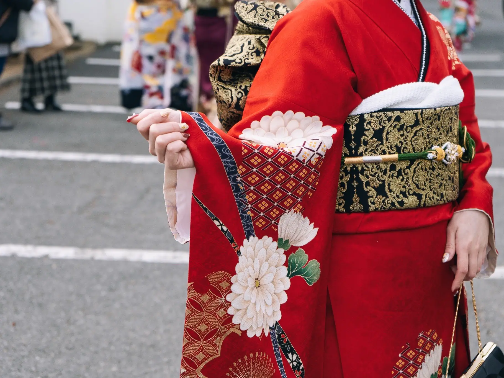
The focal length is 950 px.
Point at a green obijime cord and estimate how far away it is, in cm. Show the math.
Pixel: (431, 154)
Endpoints: (342, 163), (475, 147)
Apparent size = √((475 - 342)² + (163 - 147)²) = 134 px
Physical size ≈ 24.9 cm
Distance from the camera = focal length · physical size / apparent size = 950 · 24.9 / 134 = 176.5 cm
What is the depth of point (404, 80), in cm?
171.4
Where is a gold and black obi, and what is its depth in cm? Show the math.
Pixel: (401, 159)
Endpoints: (339, 180), (470, 137)
Apparent size = √((470 - 339)² + (180 - 137)²) = 138 px
Physical size ≈ 24.7 cm
Distance from the camera = focal length · physical size / apparent size = 950 · 24.7 / 138 = 170.0 cm
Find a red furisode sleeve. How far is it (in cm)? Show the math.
Pixel: (476, 167)
Endpoints: (456, 58), (490, 273)
Apparent size = √((490 - 456)² + (273 - 58)²) = 218 px
Physical size ≈ 43.3 cm
Distance from the camera = focal length · physical size / apparent size = 950 · 43.3 / 218 = 188.7 cm
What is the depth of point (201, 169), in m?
1.596
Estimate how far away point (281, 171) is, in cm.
163.8
